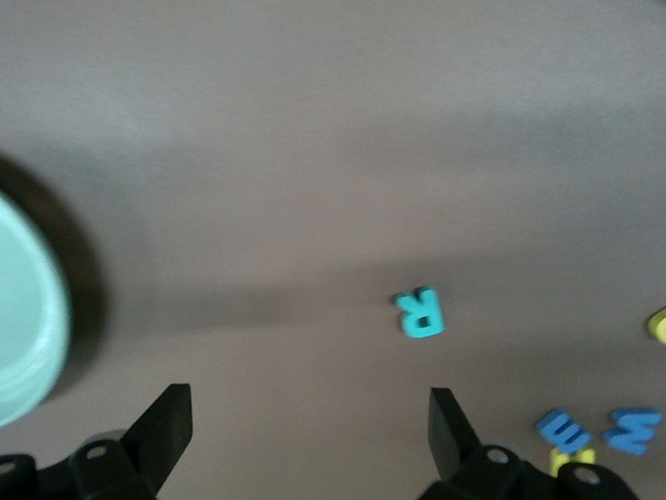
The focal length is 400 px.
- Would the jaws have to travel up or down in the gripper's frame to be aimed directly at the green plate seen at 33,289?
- up
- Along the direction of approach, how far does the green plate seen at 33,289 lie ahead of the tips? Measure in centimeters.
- around 10 centimeters
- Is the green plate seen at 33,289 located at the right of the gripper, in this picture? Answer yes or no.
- no
